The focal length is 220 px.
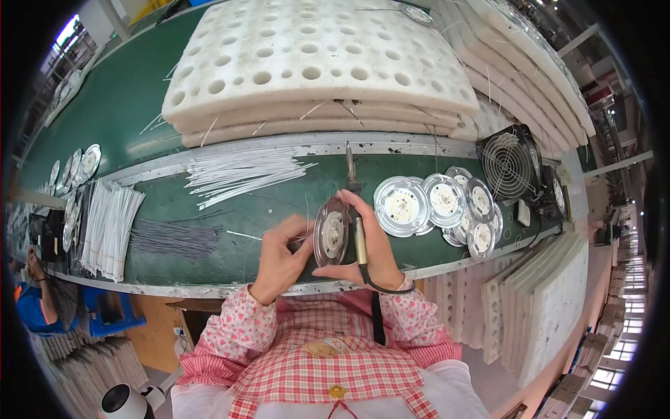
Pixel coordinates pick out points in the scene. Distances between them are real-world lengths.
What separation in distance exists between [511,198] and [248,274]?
56.7cm

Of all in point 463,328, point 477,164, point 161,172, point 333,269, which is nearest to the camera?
point 333,269

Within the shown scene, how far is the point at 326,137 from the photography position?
36.8 cm

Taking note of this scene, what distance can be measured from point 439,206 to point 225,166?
39.9cm

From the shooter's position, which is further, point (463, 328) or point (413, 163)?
point (463, 328)

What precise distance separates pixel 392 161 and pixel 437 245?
0.185m

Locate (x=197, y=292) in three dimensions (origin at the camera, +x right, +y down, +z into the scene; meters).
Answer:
(-0.240, 0.128, 0.304)

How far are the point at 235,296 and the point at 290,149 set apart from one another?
258 millimetres

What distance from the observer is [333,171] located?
1.203 ft

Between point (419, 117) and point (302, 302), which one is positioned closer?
point (419, 117)

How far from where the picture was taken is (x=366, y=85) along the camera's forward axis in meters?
0.258

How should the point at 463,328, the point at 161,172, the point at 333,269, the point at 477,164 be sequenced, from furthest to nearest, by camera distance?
the point at 463,328, the point at 477,164, the point at 161,172, the point at 333,269

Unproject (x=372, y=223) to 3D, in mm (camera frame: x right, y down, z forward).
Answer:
(49, 6, 272)

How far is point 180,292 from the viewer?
29.7 centimetres

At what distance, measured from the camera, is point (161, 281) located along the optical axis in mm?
292

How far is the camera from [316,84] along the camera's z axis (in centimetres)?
24.6

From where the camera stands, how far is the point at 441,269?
1.238 ft

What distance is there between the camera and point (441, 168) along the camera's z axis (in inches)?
15.70

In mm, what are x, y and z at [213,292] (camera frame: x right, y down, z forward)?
(-208, 125, 311)

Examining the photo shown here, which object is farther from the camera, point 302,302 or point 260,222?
point 302,302

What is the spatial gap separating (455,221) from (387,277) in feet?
0.677

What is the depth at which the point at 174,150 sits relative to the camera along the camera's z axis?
32.9 cm

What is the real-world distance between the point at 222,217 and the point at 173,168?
0.155 m
